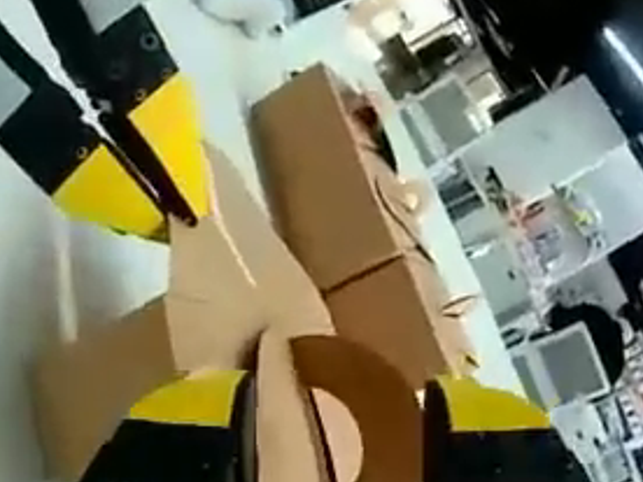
In this image, the depth of the spot at pixel (50, 217) is roughly 0.199 m.
Depth-wise, the spot at pixel (434, 241) exceeds the spot at pixel (19, 157) by 0.826 m.
As for the spot at pixel (31, 320) and the spot at pixel (124, 59), the farther away is the spot at pixel (31, 320).
The z-distance from the camera to the spot at pixel (19, 236) is 0.180 m.
distance from the spot at pixel (124, 59) to the spot at pixel (324, 94) is roughly 0.315 m
The spot at pixel (324, 94) has a depth from the camera of 0.415 m.
distance from the spot at pixel (434, 241) to the spot at pixel (19, 236) is roughly 0.827 m
A string stretched from the spot at pixel (19, 157) to the spot at pixel (50, 217) would measure 0.105 m.
